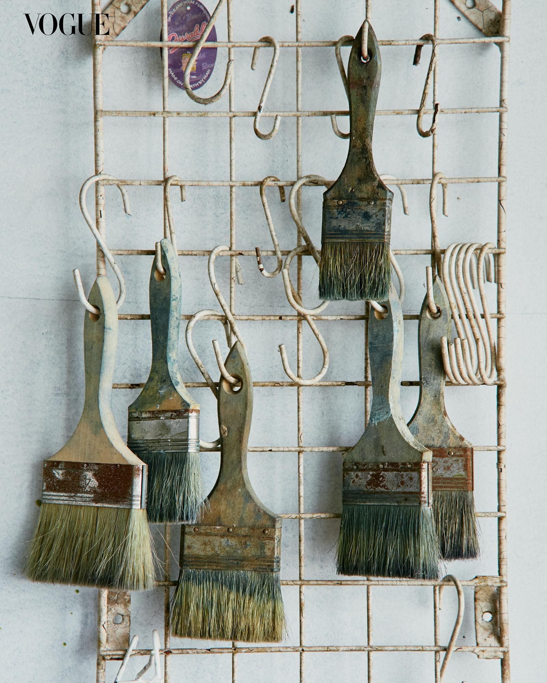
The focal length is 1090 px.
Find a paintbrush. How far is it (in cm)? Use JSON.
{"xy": [93, 483], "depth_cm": 78.4}
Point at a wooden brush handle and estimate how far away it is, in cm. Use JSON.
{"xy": [99, 387], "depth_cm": 79.3}
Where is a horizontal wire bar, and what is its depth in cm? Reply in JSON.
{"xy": [296, 42], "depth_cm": 82.0}
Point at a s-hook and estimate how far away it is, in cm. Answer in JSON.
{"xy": [99, 241], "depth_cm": 81.0}
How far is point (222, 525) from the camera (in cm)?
79.3
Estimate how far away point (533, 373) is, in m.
0.849
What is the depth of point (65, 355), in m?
0.843
